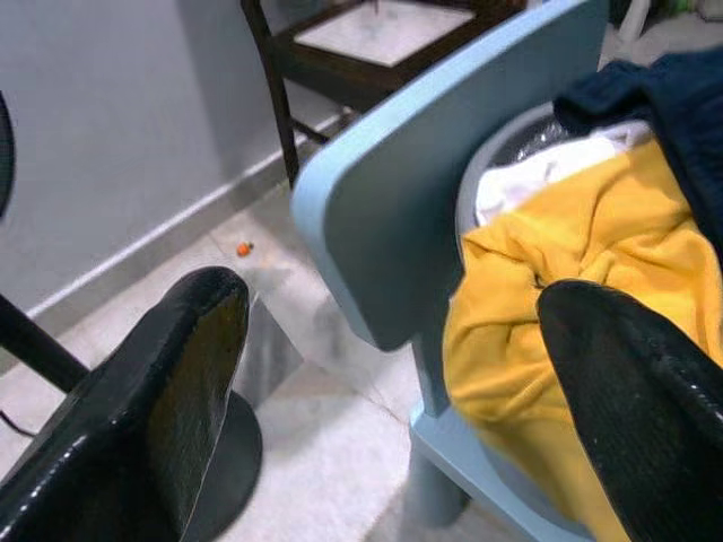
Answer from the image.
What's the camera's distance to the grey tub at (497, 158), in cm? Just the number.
32.5
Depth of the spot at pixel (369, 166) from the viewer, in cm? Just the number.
28.5
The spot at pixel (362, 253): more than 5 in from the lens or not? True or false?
true
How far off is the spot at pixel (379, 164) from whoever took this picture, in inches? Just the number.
11.4
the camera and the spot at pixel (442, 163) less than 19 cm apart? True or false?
false
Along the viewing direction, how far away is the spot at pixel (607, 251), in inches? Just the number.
9.2
